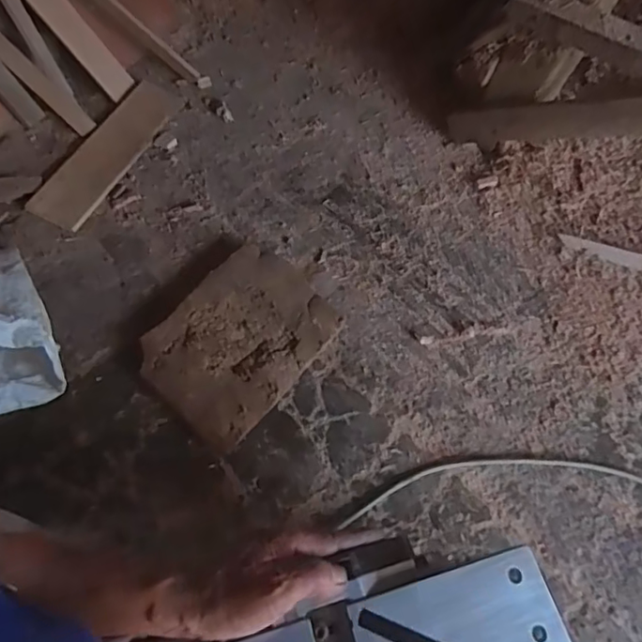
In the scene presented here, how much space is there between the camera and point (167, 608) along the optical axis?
0.372 metres

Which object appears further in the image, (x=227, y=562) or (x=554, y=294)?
(x=554, y=294)

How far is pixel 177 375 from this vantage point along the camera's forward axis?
61.4 centimetres

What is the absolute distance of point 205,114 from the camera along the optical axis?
84.1 cm

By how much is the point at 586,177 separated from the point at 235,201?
0.535 metres

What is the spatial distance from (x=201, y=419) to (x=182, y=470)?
0.059 meters

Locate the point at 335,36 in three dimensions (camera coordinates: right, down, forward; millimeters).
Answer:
(26, -529, 993)

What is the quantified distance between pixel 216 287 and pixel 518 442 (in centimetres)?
40.7

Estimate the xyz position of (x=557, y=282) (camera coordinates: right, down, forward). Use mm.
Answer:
(334, -55, 793)

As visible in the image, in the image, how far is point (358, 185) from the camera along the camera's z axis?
824 millimetres

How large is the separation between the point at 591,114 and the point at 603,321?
27.8cm

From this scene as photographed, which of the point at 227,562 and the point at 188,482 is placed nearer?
the point at 227,562

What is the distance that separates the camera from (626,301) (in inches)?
30.97

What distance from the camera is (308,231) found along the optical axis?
0.770 meters

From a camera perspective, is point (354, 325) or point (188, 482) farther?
point (354, 325)

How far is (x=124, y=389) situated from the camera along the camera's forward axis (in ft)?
2.035

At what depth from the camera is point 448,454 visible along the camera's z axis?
64.0 cm

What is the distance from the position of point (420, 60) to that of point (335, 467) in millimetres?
727

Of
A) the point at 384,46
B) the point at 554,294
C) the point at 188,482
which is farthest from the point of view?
the point at 384,46

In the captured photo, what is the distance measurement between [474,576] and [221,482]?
276 mm

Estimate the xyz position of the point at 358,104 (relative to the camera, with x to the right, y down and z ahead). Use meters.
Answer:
(0.062, -0.368, 0.915)

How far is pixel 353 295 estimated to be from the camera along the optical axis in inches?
28.56

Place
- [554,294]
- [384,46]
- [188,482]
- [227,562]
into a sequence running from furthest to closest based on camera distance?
[384,46]
[554,294]
[188,482]
[227,562]
